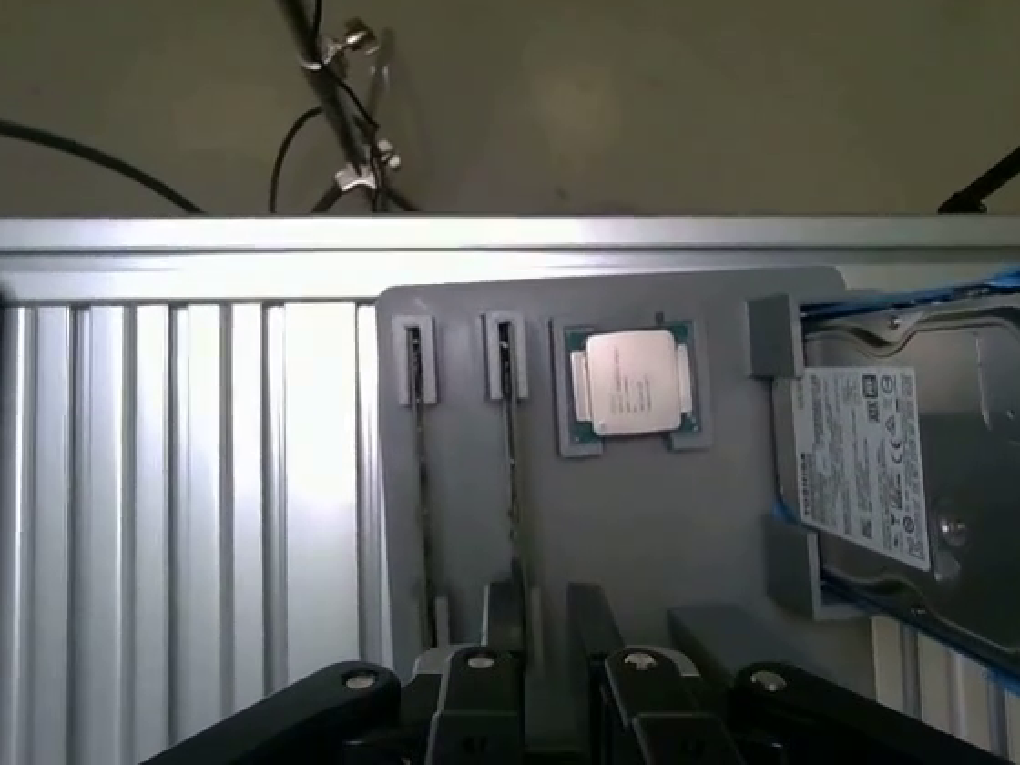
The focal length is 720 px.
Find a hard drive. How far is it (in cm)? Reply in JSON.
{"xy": [926, 474], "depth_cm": 21.3}
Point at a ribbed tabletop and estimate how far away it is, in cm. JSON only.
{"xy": [316, 474], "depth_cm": 29.9}
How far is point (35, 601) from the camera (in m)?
0.285
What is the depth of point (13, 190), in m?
1.122
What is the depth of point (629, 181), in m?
1.207
